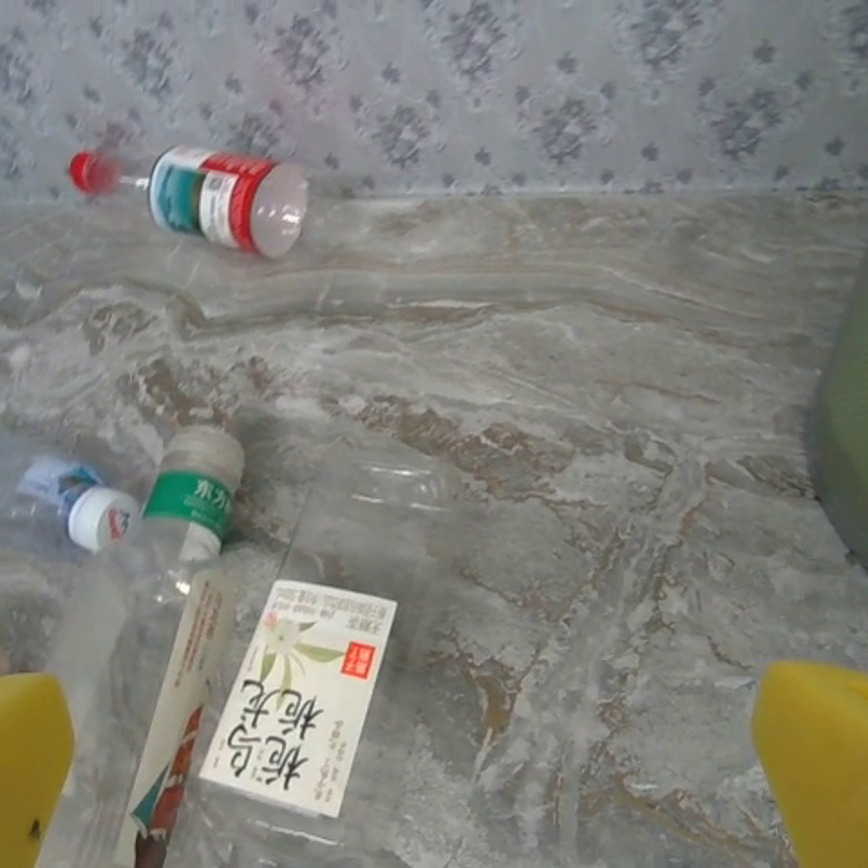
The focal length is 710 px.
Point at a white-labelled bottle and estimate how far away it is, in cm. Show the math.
Pixel: (239, 199)
Edge pixels: (177, 230), (197, 150)
Size in the image = √((197 − 177)² + (230 − 150)²) = 82 px
Actual size ≈ 5.6 cm
Depth = focal length × actual size / size in the image = 710 × 5.6 / 82 = 48.5 cm
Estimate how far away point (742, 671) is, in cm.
29.5
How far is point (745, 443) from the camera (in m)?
0.358
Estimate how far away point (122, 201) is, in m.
0.578
